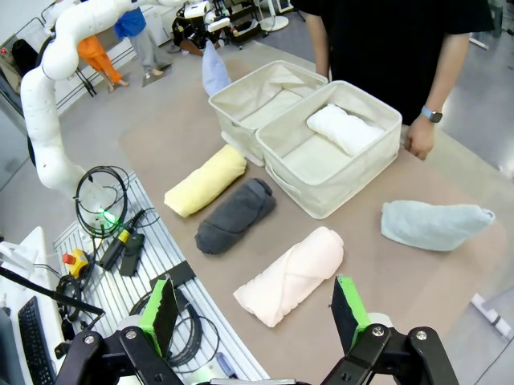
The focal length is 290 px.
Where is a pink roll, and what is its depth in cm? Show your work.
Pixel: (291, 275)
Edge pixels: (250, 312), (341, 239)
Apparent size = √((341 − 250)² + (312 − 239)²) = 117 px
Actual size ≈ 22.0 cm
Distance = focal length × actual size / apparent size = 290 × 22.0 / 117 = 54.5 cm
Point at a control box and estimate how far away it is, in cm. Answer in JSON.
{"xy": [121, 241], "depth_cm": 91.8}
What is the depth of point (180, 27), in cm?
320.5
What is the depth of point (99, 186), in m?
0.945
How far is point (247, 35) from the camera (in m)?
2.901
